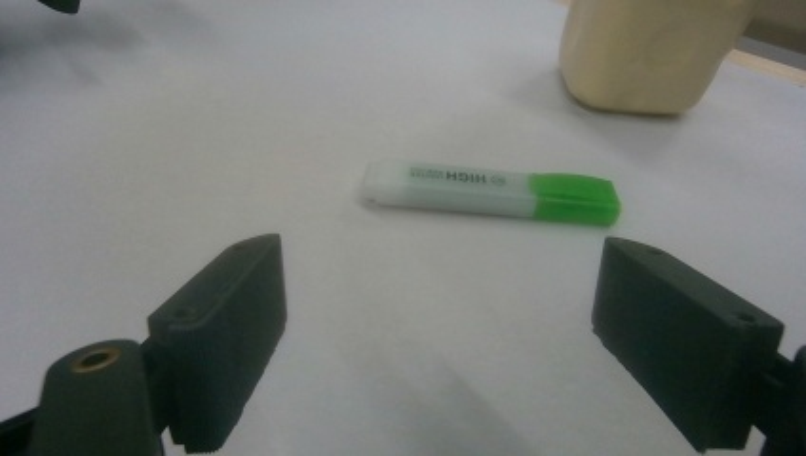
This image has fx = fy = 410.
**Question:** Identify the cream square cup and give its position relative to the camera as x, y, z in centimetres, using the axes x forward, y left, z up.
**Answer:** 23.2, -14.2, 10.0

